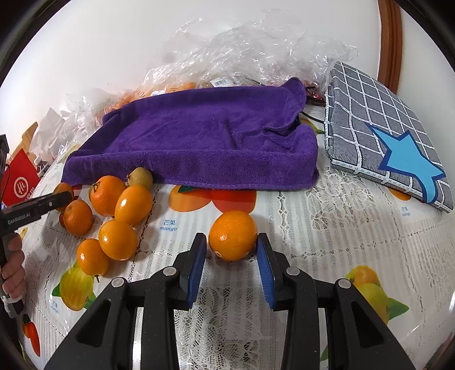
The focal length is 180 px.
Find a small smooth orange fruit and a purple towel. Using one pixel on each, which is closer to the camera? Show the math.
Small smooth orange fruit: at (233, 234), depth ≈ 10.5 cm
Purple towel: at (217, 138), depth ≈ 21.5 cm
Compare the depths: 10.5 < 21.5
Closer: small smooth orange fruit
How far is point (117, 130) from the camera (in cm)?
27.4
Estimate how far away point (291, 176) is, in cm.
14.1
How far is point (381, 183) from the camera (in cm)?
14.9
